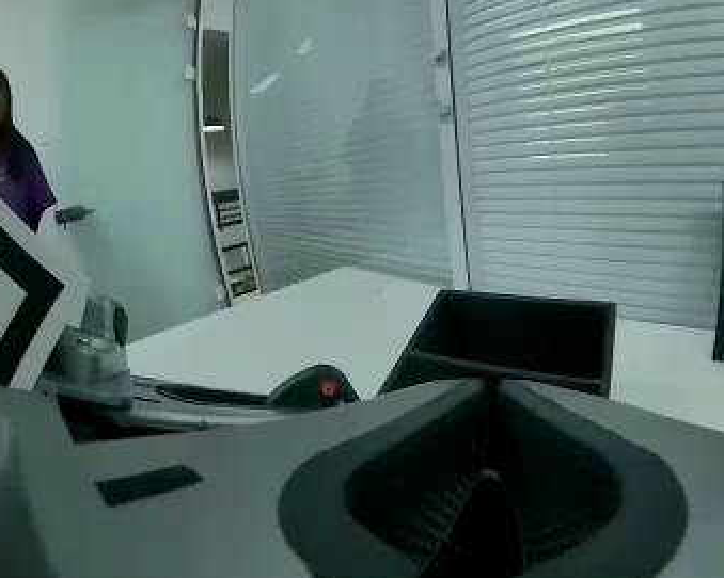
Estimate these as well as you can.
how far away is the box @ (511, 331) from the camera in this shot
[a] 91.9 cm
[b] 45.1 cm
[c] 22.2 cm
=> [c]
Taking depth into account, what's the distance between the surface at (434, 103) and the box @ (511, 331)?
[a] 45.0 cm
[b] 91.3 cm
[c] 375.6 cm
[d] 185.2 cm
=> [a]
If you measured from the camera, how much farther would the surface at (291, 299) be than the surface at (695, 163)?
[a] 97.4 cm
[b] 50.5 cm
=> [b]
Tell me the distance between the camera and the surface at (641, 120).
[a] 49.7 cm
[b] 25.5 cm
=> [b]
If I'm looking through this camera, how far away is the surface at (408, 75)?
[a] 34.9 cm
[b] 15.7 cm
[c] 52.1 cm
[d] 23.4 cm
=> [c]
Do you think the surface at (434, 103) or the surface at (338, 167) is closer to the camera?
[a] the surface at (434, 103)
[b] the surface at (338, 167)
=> [a]
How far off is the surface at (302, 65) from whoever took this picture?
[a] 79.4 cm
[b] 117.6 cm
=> [a]
